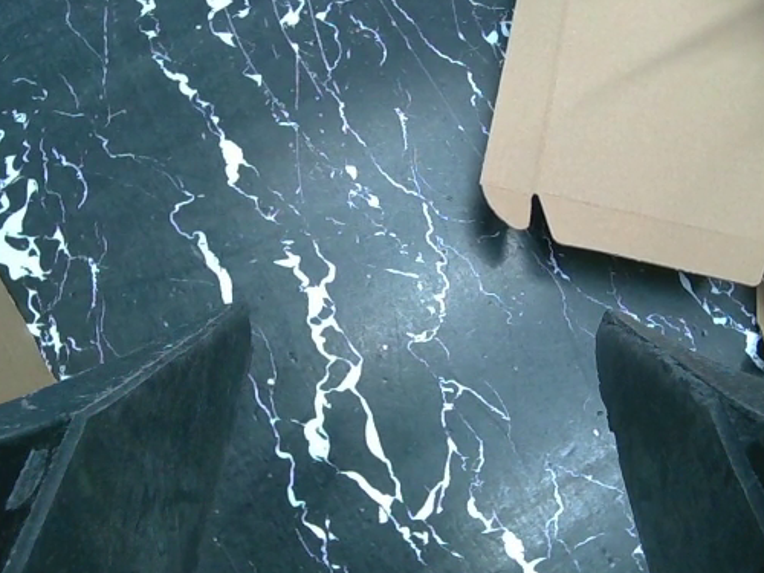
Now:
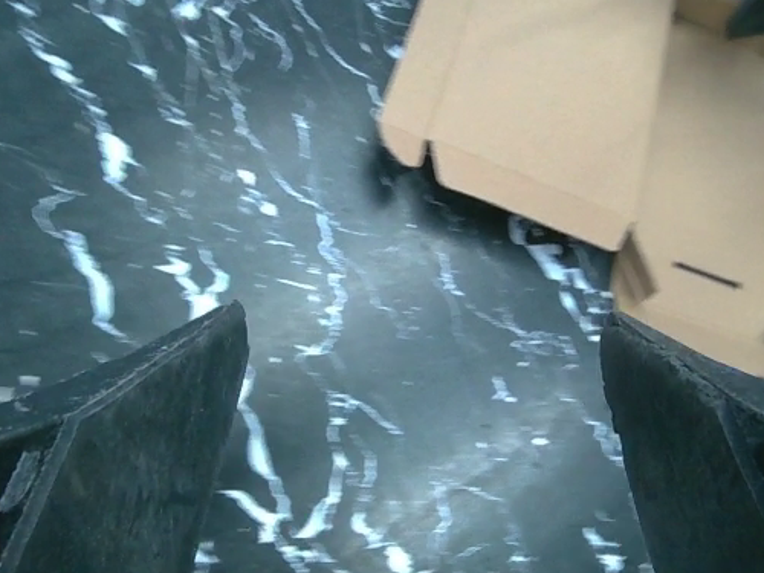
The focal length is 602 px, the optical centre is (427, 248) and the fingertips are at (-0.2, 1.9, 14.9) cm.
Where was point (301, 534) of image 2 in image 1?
[419, 515]
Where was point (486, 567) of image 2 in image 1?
[607, 558]
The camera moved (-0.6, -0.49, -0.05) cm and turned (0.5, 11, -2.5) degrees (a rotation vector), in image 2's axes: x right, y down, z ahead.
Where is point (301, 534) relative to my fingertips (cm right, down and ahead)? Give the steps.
Same point in image 1: (419, 515)
Lens distortion: small, but the parallax is too slight for a reliable depth
Depth ≈ 28.8 cm
Right of the camera = (x − centre x) × depth / focal length = (301 − 427) × 28.8 / 602 = -6.0 cm
Down from the camera = (y − centre y) × depth / focal length = (534 − 248) × 28.8 / 602 = 13.7 cm
From the fingertips = (right, down, depth) − fingertips = (-6.0, 13.7, 28.8) − (-0.2, 1.9, 14.9) = (-5.8, 11.8, 13.9) cm
If I closed now, would that point be between the fingertips? no
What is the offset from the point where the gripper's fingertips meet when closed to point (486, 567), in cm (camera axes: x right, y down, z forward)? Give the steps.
Same point in image 1: (607, 558)
Lens distortion: small, but the parallax is too slight for a reliable depth
Depth ≈ 30.5 cm
Right of the camera ≈ 3.0 cm
Down from the camera ≈ 16.4 cm
From the fingertips = (right, down, depth) − fingertips = (3.0, 16.4, 30.5) − (-0.2, 1.9, 14.9) = (3.2, 14.5, 15.6) cm
If I closed now, would that point be between the fingertips? no
